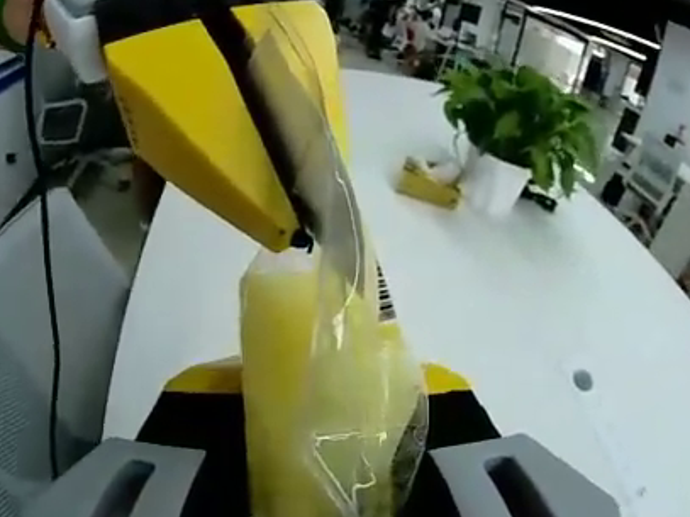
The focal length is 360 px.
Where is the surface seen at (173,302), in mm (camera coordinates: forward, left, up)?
(417, 215, -62)

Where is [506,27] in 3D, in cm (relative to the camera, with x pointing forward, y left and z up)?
(463.0, -281.4, 369.9)

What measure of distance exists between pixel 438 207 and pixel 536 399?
0.43 metres

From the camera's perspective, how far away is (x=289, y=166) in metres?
0.05

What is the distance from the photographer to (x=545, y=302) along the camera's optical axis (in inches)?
21.36

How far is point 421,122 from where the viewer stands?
3.730ft

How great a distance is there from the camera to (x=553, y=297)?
0.56m

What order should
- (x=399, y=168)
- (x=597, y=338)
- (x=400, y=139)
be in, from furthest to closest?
(x=400, y=139) → (x=399, y=168) → (x=597, y=338)

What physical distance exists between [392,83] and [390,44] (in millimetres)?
4304

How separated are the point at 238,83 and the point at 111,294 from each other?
437 millimetres

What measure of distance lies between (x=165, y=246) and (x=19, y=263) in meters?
0.25

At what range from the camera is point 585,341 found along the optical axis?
484mm

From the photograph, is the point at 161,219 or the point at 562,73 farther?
the point at 562,73

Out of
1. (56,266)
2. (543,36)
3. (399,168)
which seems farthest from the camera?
(543,36)

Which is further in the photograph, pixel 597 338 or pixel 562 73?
pixel 562 73

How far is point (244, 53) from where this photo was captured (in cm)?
5.6

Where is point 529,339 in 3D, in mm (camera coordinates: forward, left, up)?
(476, -275, -130)

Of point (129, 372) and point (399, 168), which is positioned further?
point (399, 168)

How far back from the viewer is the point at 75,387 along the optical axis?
0.978 ft

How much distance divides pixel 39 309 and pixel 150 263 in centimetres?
19.5

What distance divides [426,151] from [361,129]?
19.8 centimetres

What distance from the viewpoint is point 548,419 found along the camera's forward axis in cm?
37.4

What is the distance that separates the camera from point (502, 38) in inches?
187.27
